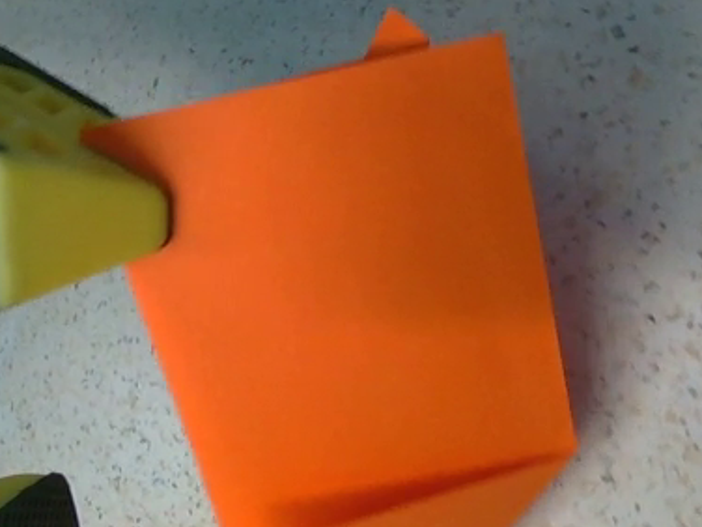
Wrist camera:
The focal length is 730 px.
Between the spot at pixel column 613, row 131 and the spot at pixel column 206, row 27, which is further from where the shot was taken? the spot at pixel column 206, row 27
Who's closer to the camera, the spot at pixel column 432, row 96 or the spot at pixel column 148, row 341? the spot at pixel column 432, row 96
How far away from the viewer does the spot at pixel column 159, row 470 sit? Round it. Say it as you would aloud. thirty centimetres
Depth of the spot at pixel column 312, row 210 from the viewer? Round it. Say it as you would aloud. seventeen centimetres
